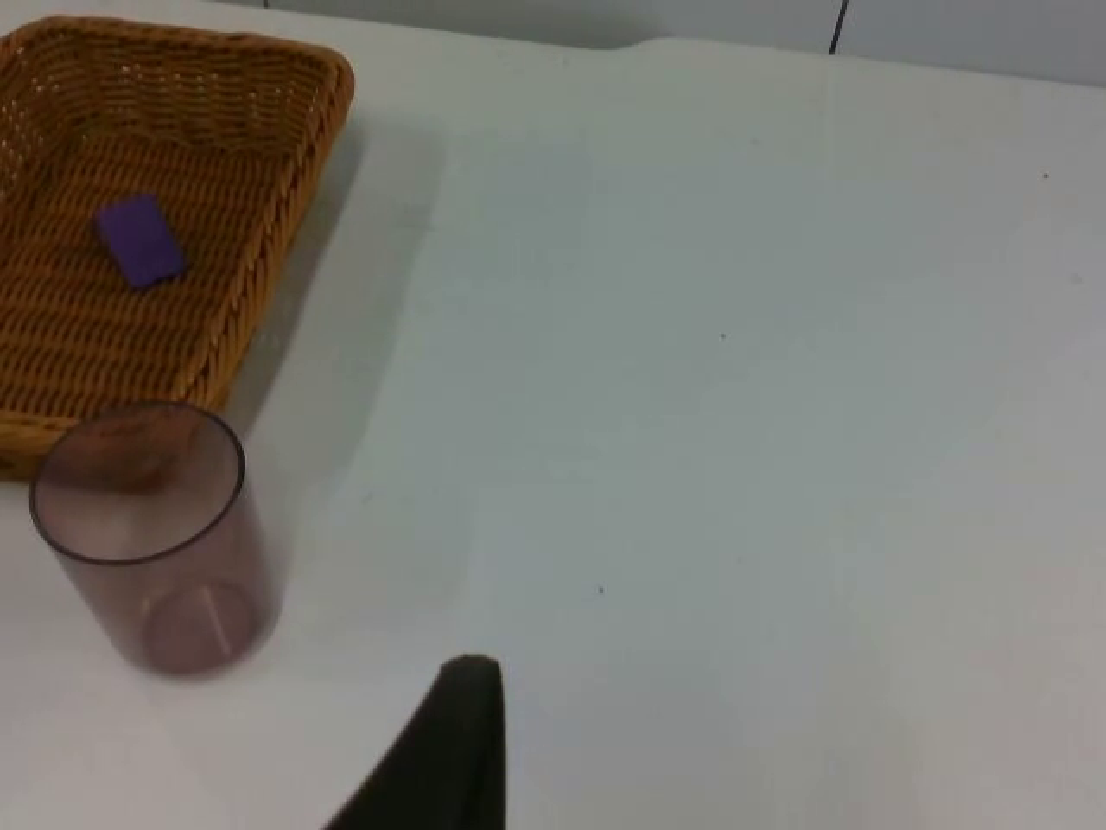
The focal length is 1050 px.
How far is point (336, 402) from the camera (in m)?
0.504
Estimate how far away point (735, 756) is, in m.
0.397
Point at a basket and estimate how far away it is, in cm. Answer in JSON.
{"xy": [220, 125], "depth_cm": 60.5}
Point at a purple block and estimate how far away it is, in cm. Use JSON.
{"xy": [132, 225], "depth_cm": 53.2}
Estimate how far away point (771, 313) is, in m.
0.558
